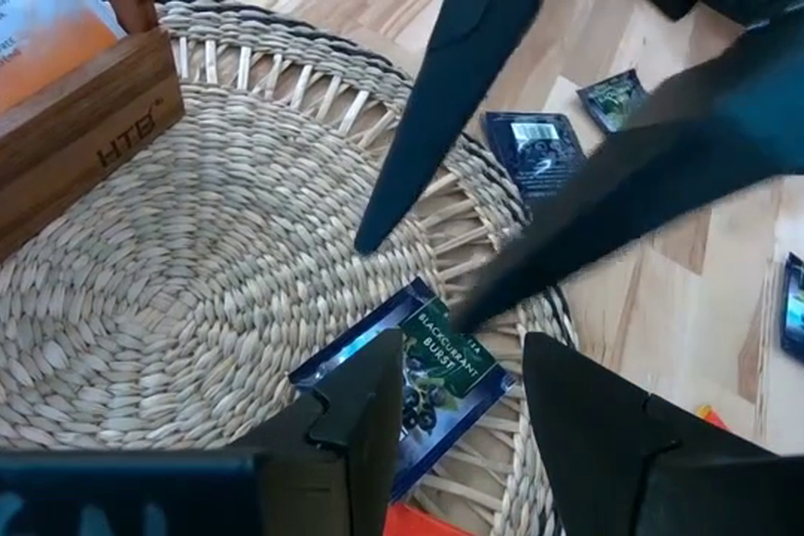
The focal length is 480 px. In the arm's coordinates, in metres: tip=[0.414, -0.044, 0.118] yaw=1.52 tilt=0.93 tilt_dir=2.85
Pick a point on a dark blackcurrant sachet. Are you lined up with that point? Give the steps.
Dark blackcurrant sachet: at (533, 140)
Spot straight below the gripper: (474, 356)
Offset right in the picture ~ 0.084 m
Offset up in the picture ~ 0.183 m
Picture right, in the arm's axes = (cos(yaw), sin(yaw)) = (cos(1.52), sin(1.52)) = (0.051, 0.999)
Picture up, in the arm's axes = (-sin(yaw), cos(yaw)) = (-0.999, 0.051)
Move = offset right * picture right + offset up * picture up = 0.084 * (0.051, 0.999) + 0.183 * (-0.999, 0.051) = (-0.179, 0.093) m
Goal = tip + move = (0.414, -0.044) + (-0.179, 0.093) = (0.235, 0.049) m
Length of the move = sqrt((-0.179)**2 + 0.093**2) = 0.202 m
Lined up (within 0.02 m)? 0.202 >= 0.02, so no
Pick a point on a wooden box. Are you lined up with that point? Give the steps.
Wooden box: at (30, 158)
Spot straight below the gripper: (474, 356)
Offset right in the picture ~ -0.140 m
Offset up in the picture ~ 0.084 m
Picture right, in the arm's axes = (cos(yaw), sin(yaw)) = (cos(1.52), sin(1.52)) = (0.051, 0.999)
Picture up, in the arm's axes = (-sin(yaw), cos(yaw)) = (-0.999, 0.051)
Move = offset right * picture right + offset up * picture up = -0.140 * (0.051, 0.999) + 0.084 * (-0.999, 0.051) = (-0.091, -0.136) m
Goal = tip + move = (0.414, -0.044) + (-0.091, -0.136) = (0.323, -0.180) m
Length of the move = sqrt((-0.091)**2 + (-0.136)**2) = 0.164 m
Lined up (within 0.02 m)? 0.164 >= 0.02, so no
